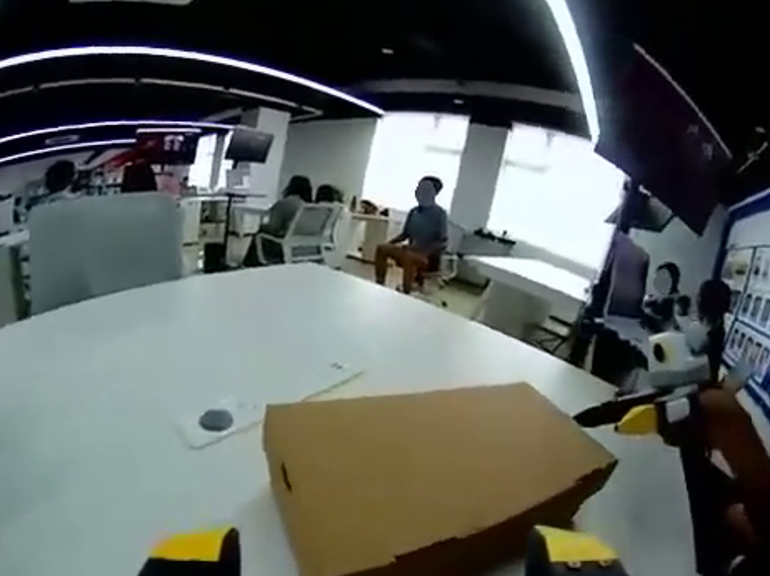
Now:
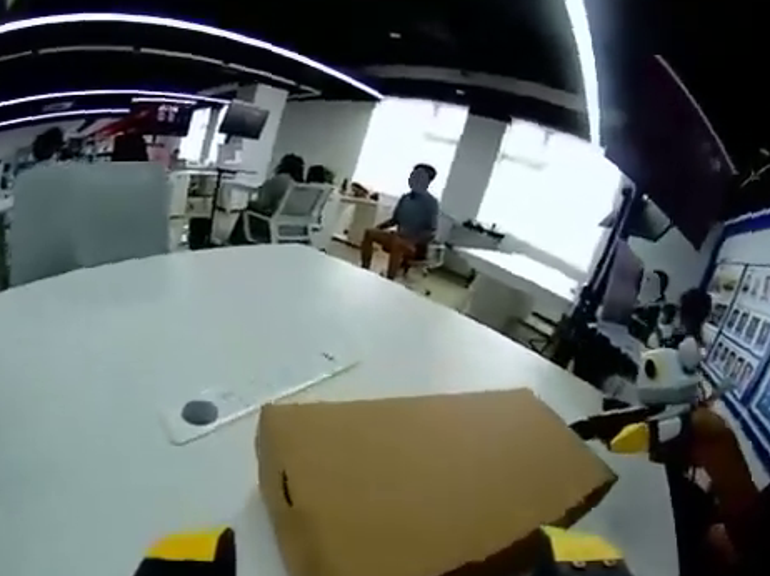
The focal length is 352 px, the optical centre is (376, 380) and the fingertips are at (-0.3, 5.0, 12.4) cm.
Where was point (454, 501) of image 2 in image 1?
[446, 482]
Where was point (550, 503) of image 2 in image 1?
[548, 484]
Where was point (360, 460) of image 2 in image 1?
[356, 449]
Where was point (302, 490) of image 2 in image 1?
[302, 479]
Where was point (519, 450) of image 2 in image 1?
[513, 436]
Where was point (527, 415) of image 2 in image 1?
[523, 405]
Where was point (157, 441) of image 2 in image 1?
[173, 448]
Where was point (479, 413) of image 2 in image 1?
[474, 405]
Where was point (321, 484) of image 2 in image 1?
[318, 470]
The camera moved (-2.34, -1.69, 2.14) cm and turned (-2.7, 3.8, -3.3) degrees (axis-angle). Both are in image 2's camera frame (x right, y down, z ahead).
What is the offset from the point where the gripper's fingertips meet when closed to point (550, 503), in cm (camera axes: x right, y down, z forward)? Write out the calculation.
Match in image 1: (548, 484)
Lens distortion: too large to triangulate
Depth by eye ≈ 23.7 cm
Right of the camera ≈ 13.5 cm
Down from the camera ≈ 9.6 cm
Offset = (right, down, depth) - fingertips = (13.5, 9.6, 23.7) - (-0.3, 5.0, 12.4) = (13.8, 4.6, 11.3) cm
If I closed now, would that point be between the fingertips? no
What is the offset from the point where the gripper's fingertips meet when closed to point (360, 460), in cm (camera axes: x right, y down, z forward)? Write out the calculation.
Match in image 1: (356, 449)
Lens distortion: small
Without the rotation = (356, 449) rotated by (2.7, -3.8, 3.3) degrees = (329, 430)
Parallax in x = 329 - 360 = -31 px
Pixels from centre = 329 - 376 = -47 px
Depth = (focal length · move right - pixels from centre · move ahead) / parallax = (352 · (-2.34) - (-47) · 2.14) / (-31) = (-823.68 - (-100.58)) / (-31) = -723.1 / (-31) = 23.3 cm
Right of the camera = (x - centre x) · depth / focal length = (360 - 376) · 23.3 / 352 = -1.1 cm
Down from the camera = (y - centre y) · depth / focal length = (460 - 380) · 23.3 / 352 = 5.3 cm
Offset = (right, down, depth) - fingertips = (-1.1, 5.3, 23.3) - (-0.3, 5.0, 12.4) = (-0.8, 0.3, 10.9) cm
If I closed now, would that point be between the fingertips? no
